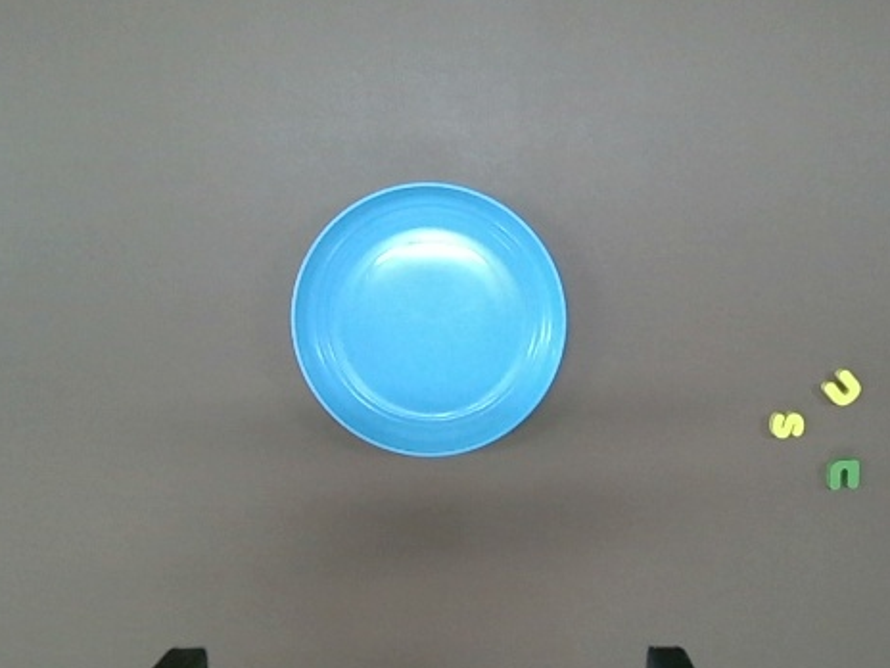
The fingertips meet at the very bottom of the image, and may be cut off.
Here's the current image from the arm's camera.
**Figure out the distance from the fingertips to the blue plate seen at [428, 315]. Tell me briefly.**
The gap is 41 cm.

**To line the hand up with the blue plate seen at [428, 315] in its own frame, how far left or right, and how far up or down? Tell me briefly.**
Go 3 cm left and 8 cm up.

